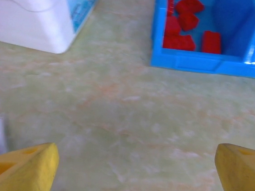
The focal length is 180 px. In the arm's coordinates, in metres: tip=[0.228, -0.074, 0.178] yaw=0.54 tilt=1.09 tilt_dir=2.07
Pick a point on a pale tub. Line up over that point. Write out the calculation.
Pale tub: at (30, 18)
Where the gripper would land: (127, 177)
Offset right in the image ≈ -0.153 m
Offset up in the image ≈ 0.196 m
Image right, in the arm's axes = (cos(yaw), sin(yaw)) = (cos(0.54), sin(0.54)) = (0.858, 0.514)
Image up, in the arm's axes = (-sin(yaw), cos(yaw)) = (-0.514, 0.858)
Move = offset right × image right + offset up × image up = -0.153 × (0.858, 0.514) + 0.196 × (-0.514, 0.858) = (-0.232, 0.090) m
Goal = tip + move = (0.228, -0.074) + (-0.232, 0.090) = (-0.004, 0.016) m
Distance to move = √((-0.232)² + 0.090²) = 0.249 m
Already lined up (within 0.02 m)? 0.249 ≥ 0.02, so no
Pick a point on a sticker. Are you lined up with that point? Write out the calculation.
Sticker: at (82, 3)
Where the gripper would land: (127, 177)
Offset right in the image ≈ -0.098 m
Offset up in the image ≈ 0.291 m
Image right, in the arm's axes = (cos(yaw), sin(yaw)) = (cos(0.54), sin(0.54)) = (0.858, 0.514)
Image up, in the arm's axes = (-sin(yaw), cos(yaw)) = (-0.514, 0.858)
Move = offset right × image right + offset up × image up = -0.098 × (0.858, 0.514) + 0.291 × (-0.514, 0.858) = (-0.234, 0.199) m
Goal = tip + move = (0.228, -0.074) + (-0.234, 0.199) = (-0.006, 0.125) m
Distance to move = √((-0.234)² + 0.199²) = 0.307 m
Lined up (within 0.02 m)? 0.307 ≥ 0.02, so no
